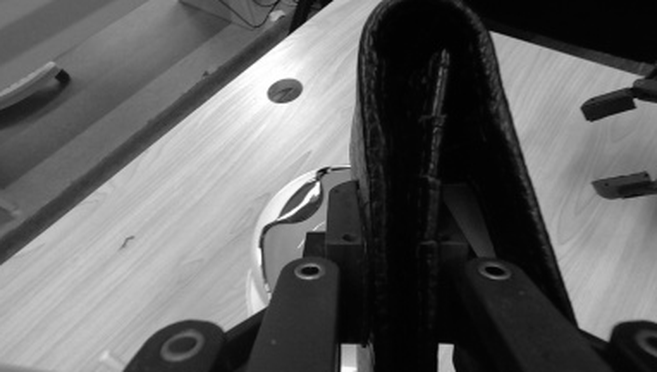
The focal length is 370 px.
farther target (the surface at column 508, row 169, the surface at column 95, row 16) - The surface at column 95, row 16.
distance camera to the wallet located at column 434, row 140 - 3.3 in.
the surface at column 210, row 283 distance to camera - 14.6 in.
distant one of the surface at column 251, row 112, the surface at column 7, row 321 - The surface at column 251, row 112.
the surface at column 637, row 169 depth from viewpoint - 14.4 in.
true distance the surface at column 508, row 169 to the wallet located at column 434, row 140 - 0.8 in.
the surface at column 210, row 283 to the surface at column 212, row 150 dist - 6.9 in.
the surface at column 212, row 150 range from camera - 18.6 in.
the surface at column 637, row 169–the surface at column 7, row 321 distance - 25.7 in.
